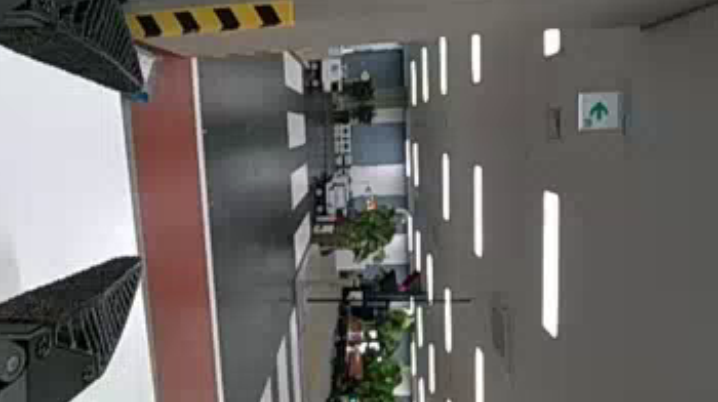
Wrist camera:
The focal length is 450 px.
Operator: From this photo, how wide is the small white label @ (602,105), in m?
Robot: roughly 0.235 meters
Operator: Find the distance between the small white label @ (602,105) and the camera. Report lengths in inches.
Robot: That's 105.8 inches.
